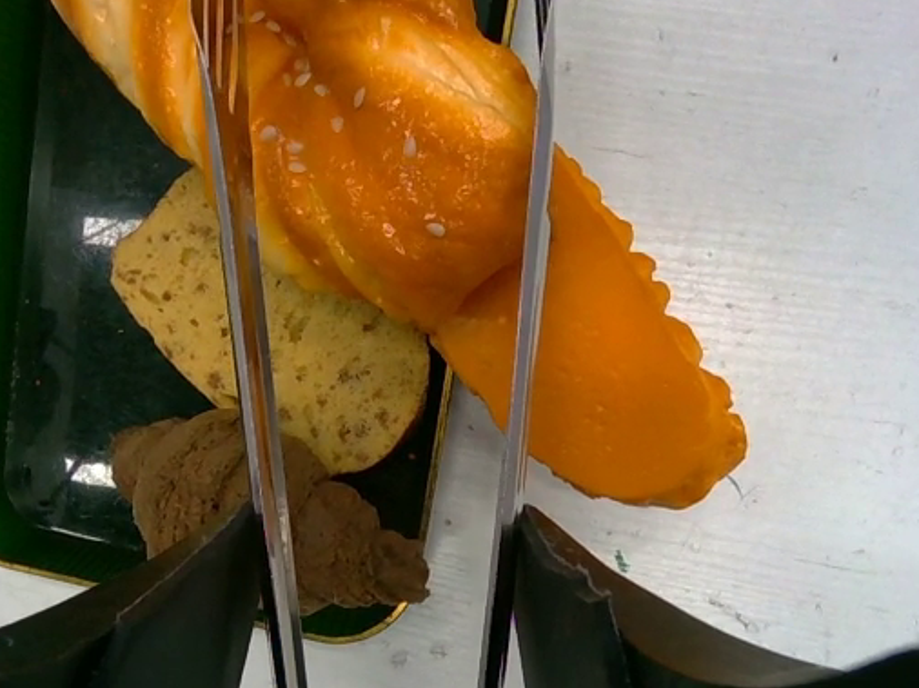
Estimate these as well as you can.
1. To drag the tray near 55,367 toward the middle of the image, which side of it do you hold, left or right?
Right.
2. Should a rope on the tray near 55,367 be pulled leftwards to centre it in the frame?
No.
